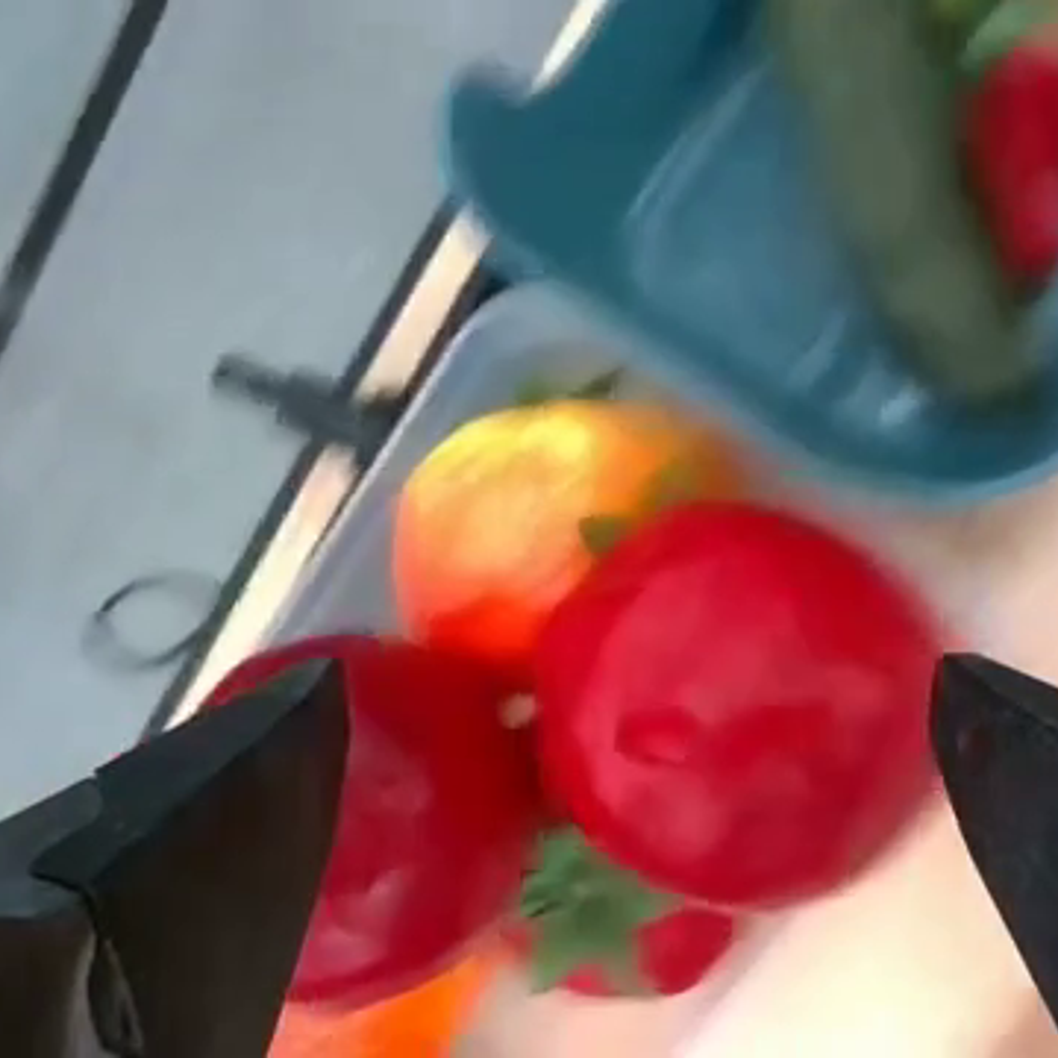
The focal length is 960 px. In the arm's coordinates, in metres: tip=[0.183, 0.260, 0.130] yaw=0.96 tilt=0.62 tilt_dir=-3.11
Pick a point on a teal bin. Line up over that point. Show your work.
Teal bin: at (633, 180)
Spot straight below the gripper: (730, 695)
Offset right in the picture ~ -0.038 m
Offset up in the picture ~ 0.131 m
Picture right, in the arm's axes = (cos(yaw), sin(yaw)) = (cos(0.96), sin(0.96)) = (0.574, 0.819)
Picture up, in the arm's axes = (-sin(yaw), cos(yaw)) = (-0.819, 0.574)
Move = offset right * picture right + offset up * picture up = -0.038 * (0.574, 0.819) + 0.131 * (-0.819, 0.574) = (-0.129, 0.044) m
Goal = tip + move = (0.183, 0.260) + (-0.129, 0.044) = (0.054, 0.304) m
Distance to move = sqrt((-0.129)**2 + 0.044**2) = 0.136 m
Lined up before moving (within 0.02 m)? 0.136 >= 0.02, so no
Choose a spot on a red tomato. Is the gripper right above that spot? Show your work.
Red tomato: at (736, 648)
Spot straight below the gripper: (730, 695)
Offset right in the picture ~ 0.001 m
Offset up in the picture ~ 0.007 m
Picture right, in the arm's axes = (cos(yaw), sin(yaw)) = (cos(0.96), sin(0.96)) = (0.574, 0.819)
Picture up, in the arm's axes = (-sin(yaw), cos(yaw)) = (-0.819, 0.574)
Move = offset right * picture right + offset up * picture up = 0.001 * (0.574, 0.819) + 0.007 * (-0.819, 0.574) = (-0.005, 0.005) m
Goal = tip + move = (0.183, 0.260) + (-0.005, 0.005) = (0.178, 0.265) m
Distance to move = sqrt((-0.005)**2 + 0.005**2) = 0.007 m
Lined up (within 0.02 m)? 0.007 < 0.02, so yes
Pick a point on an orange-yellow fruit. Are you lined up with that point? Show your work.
Orange-yellow fruit: at (553, 465)
Spot straight below the gripper: (730, 695)
Offset right in the picture ~ -0.036 m
Offset up in the picture ~ 0.043 m
Picture right, in the arm's axes = (cos(yaw), sin(yaw)) = (cos(0.96), sin(0.96)) = (0.574, 0.819)
Picture up, in the arm's axes = (-sin(yaw), cos(yaw)) = (-0.819, 0.574)
Move = offset right * picture right + offset up * picture up = -0.036 * (0.574, 0.819) + 0.043 * (-0.819, 0.574) = (-0.056, -0.005) m
Goal = tip + move = (0.183, 0.260) + (-0.056, -0.005) = (0.127, 0.255) m
Distance to move = sqrt((-0.056)**2 + (-0.005)**2) = 0.056 m
Lined up (within 0.02 m)? 0.056 >= 0.02, so no
